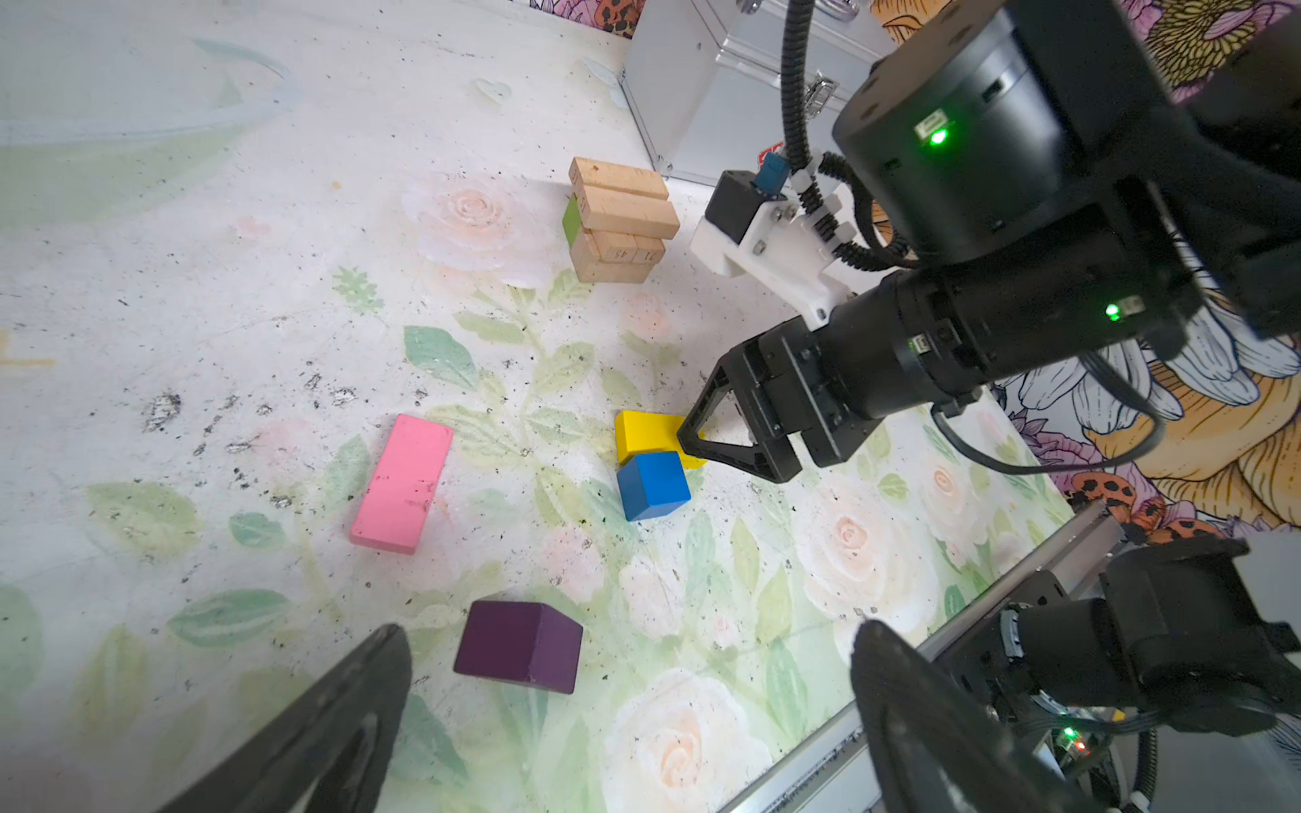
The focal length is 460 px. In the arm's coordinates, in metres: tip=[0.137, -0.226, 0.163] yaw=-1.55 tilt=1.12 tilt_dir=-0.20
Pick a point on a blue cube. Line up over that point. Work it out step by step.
Blue cube: at (652, 478)
Going straight down, the gripper lands at: (489, 696)
Gap right in the picture ≈ 0.069 m
Gap up in the picture ≈ 0.100 m
Picture right, in the arm's axes = (cos(yaw), sin(yaw)) = (cos(-1.55), sin(-1.55)) = (0.021, -1.000)
Picture up, in the arm's axes = (-sin(yaw), cos(yaw)) = (1.000, 0.021)
Move = gap right × picture right + gap up × picture up = 0.069 × (0.021, -1.000) + 0.100 × (1.000, 0.021) = (0.101, -0.067) m
Goal = tip + move = (0.137, -0.226) + (0.101, -0.067) = (0.238, -0.293) m
Distance to move = √(0.101² + (-0.067)²) = 0.121 m
Lined up already (within 0.02 m)? 0.121 ≥ 0.02, so no
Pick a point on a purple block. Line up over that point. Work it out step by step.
Purple block: at (522, 639)
Going straight down, the gripper lands at: (489, 696)
Gap right in the picture ≈ 0.006 m
Gap up in the picture ≈ 0.019 m
Picture right, in the arm's axes = (cos(yaw), sin(yaw)) = (cos(-1.55), sin(-1.55)) = (0.021, -1.000)
Picture up, in the arm's axes = (-sin(yaw), cos(yaw)) = (1.000, 0.021)
Move = gap right × picture right + gap up × picture up = 0.006 × (0.021, -1.000) + 0.019 × (1.000, 0.021) = (0.019, -0.006) m
Goal = tip + move = (0.137, -0.226) + (0.019, -0.006) = (0.156, -0.232) m
Distance to move = √(0.019² + (-0.006)²) = 0.01992 m
Lined up already (within 0.02 m)? 0.01992 < 0.02, so yes
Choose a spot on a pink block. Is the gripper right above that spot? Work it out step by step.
Pink block: at (400, 492)
Going straight down, the gripper lands at: (489, 696)
Gap right in the picture ≈ -0.058 m
Gap up in the picture ≈ 0.076 m
Picture right, in the arm's axes = (cos(yaw), sin(yaw)) = (cos(-1.55), sin(-1.55)) = (0.021, -1.000)
Picture up, in the arm's axes = (-sin(yaw), cos(yaw)) = (1.000, 0.021)
Move = gap right × picture right + gap up × picture up = -0.058 × (0.021, -1.000) + 0.076 × (1.000, 0.021) = (0.075, 0.060) m
Goal = tip + move = (0.137, -0.226) + (0.075, 0.060) = (0.212, -0.166) m
Distance to move = √(0.075² + 0.060²) = 0.096 m
Lined up (within 0.02 m)? 0.096 ≥ 0.02, so no
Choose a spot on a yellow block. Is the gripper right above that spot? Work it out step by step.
Yellow block: at (644, 430)
Going straight down, the gripper lands at: (489, 696)
Gap right in the picture ≈ 0.071 m
Gap up in the picture ≈ 0.137 m
Picture right, in the arm's axes = (cos(yaw), sin(yaw)) = (cos(-1.55), sin(-1.55)) = (0.021, -1.000)
Picture up, in the arm's axes = (-sin(yaw), cos(yaw)) = (1.000, 0.021)
Move = gap right × picture right + gap up × picture up = 0.071 × (0.021, -1.000) + 0.137 × (1.000, 0.021) = (0.138, -0.068) m
Goal = tip + move = (0.137, -0.226) + (0.138, -0.068) = (0.275, -0.294) m
Distance to move = √(0.138² + (-0.068)²) = 0.154 m
Lined up (within 0.02 m)? 0.154 ≥ 0.02, so no
